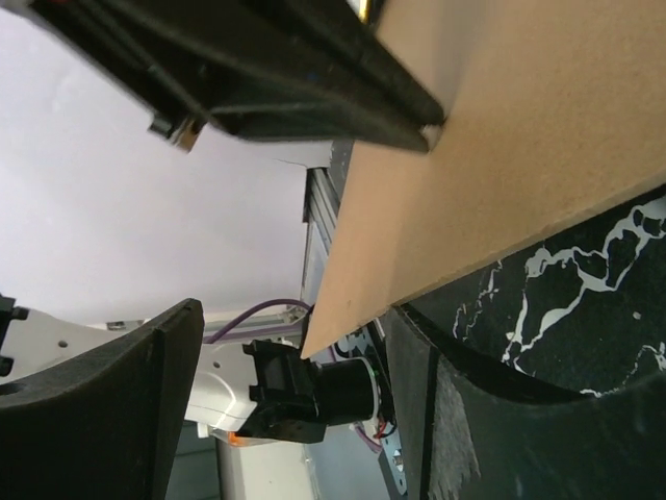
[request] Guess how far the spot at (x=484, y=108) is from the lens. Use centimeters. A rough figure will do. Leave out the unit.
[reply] 14
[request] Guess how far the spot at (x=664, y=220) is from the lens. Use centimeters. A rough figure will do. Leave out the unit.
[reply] 17
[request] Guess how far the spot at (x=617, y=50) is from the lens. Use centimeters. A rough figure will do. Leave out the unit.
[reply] 10
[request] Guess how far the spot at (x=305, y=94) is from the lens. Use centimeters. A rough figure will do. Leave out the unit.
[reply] 14
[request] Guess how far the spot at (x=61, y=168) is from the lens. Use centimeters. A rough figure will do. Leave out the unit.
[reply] 56
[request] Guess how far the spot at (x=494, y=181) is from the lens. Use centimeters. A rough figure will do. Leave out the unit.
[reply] 12
